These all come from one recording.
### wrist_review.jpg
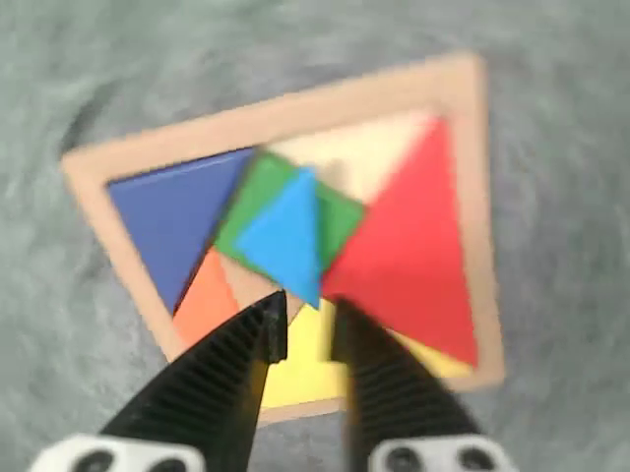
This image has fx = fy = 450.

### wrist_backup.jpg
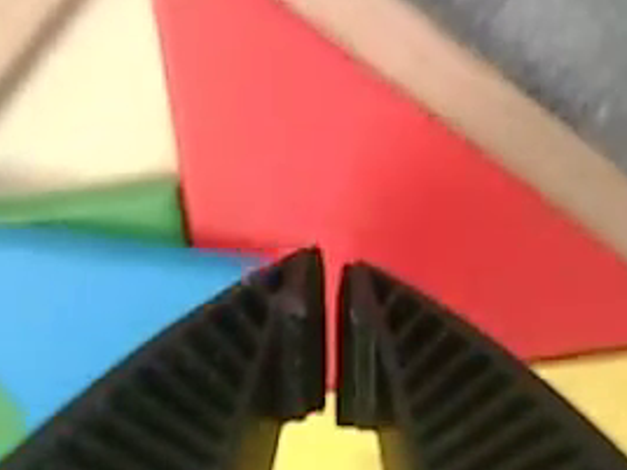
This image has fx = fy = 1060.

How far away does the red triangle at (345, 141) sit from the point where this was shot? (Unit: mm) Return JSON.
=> {"value_mm": 141}
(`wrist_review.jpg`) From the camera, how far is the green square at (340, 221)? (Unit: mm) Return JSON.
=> {"value_mm": 137}
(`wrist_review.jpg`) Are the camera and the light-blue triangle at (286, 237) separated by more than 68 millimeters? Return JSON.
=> {"value": true}
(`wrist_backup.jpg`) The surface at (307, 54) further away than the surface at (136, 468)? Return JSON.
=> {"value": true}
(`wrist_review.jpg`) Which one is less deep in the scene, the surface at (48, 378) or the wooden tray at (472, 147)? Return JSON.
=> {"value": "wooden tray at (472, 147)"}
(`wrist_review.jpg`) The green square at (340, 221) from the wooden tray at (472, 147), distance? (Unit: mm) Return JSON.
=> {"value_mm": 44}
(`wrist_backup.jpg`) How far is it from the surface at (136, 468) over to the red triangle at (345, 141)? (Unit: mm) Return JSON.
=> {"value_mm": 59}
